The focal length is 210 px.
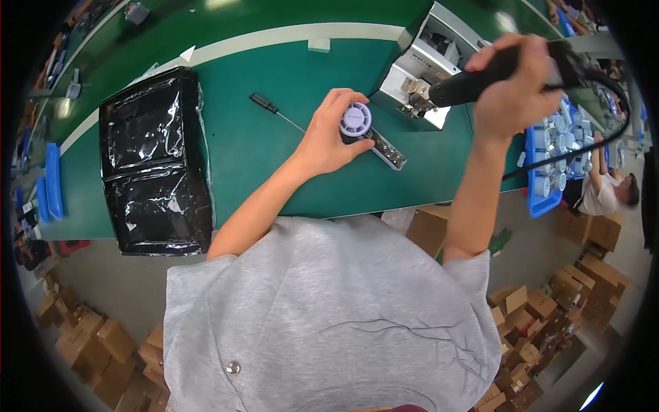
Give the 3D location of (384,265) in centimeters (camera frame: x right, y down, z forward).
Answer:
(7.9, 10.4, 32.3)

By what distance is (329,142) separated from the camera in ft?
0.941

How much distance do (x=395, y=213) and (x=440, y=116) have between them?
94.0 cm

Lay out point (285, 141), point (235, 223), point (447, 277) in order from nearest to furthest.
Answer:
point (447, 277) < point (235, 223) < point (285, 141)

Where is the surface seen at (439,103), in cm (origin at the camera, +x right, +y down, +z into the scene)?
(12.6, -11.8, 21.3)

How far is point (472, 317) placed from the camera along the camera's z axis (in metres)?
0.206

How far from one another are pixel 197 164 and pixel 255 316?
0.943 ft

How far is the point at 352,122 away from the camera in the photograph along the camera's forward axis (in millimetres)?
304

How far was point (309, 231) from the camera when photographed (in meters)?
0.328

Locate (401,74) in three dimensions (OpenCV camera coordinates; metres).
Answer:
(0.102, -0.194, 0.272)

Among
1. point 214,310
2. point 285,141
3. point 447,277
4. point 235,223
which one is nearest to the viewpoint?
point 214,310

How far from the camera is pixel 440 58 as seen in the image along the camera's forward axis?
0.211 metres

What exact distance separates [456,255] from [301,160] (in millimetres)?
291

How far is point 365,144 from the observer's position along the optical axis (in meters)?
0.321

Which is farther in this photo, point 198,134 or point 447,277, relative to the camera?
point 198,134

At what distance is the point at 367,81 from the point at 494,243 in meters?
1.854

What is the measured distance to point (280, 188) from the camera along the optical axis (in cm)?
30.0

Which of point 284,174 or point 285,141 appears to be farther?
point 285,141

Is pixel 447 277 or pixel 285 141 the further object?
pixel 285 141

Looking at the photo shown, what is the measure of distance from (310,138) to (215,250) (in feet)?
0.792

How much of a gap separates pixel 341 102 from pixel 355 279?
0.242m

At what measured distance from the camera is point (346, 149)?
298mm

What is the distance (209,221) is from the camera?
0.365 meters
